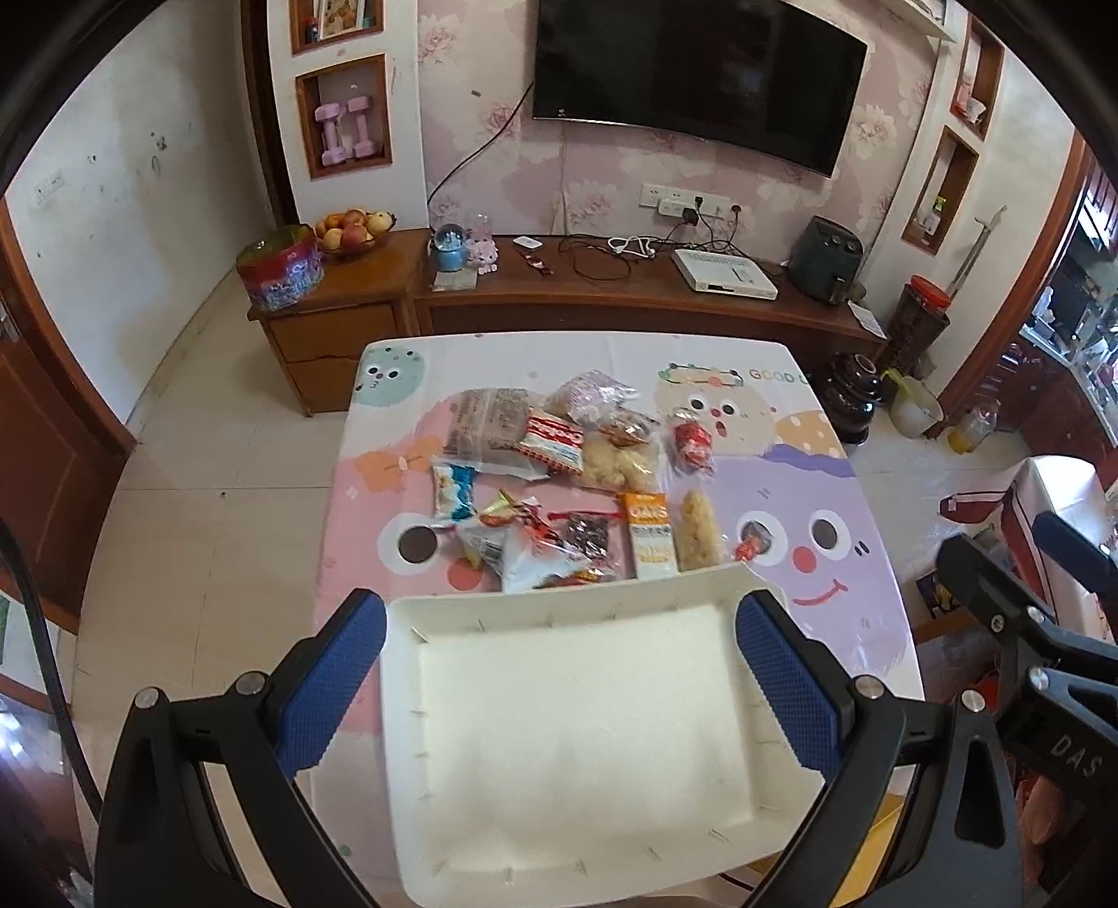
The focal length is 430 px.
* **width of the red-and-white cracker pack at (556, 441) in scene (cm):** 6
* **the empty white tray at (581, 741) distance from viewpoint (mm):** 311
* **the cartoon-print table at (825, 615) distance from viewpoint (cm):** 38
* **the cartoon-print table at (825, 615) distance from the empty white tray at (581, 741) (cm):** 29
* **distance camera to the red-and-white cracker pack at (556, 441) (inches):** 17
